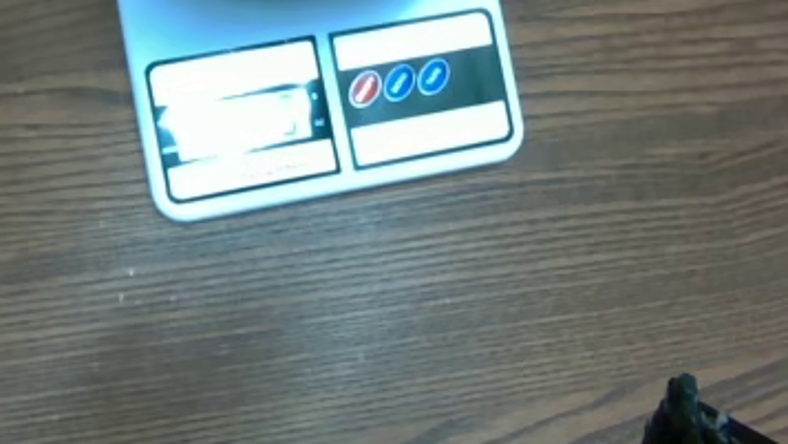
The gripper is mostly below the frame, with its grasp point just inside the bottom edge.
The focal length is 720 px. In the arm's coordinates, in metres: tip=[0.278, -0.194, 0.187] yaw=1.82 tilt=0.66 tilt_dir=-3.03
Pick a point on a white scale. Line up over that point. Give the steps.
White scale: pixel (327, 85)
Going straight down, the gripper lands at: (257, 353)
Offset right in the picture: about 0.025 m
Offset up in the picture: about 0.105 m
Picture right, in the arm's axes = (cos(yaw), sin(yaw)) = (cos(1.82), sin(1.82)) = (-0.247, 0.969)
Picture up, in the arm's axes = (-sin(yaw), cos(yaw)) = (-0.969, -0.247)
Move = offset right * picture right + offset up * picture up = 0.025 * (-0.247, 0.969) + 0.105 * (-0.969, -0.247) = (-0.108, -0.002) m
Target = tip + move = (0.278, -0.194) + (-0.108, -0.002) = (0.170, -0.196) m
Length of the move = sqrt((-0.108)^2 + (-0.002)^2) = 0.108 m
Already lined up (within 0.02 m)? 0.108 >= 0.02, so no
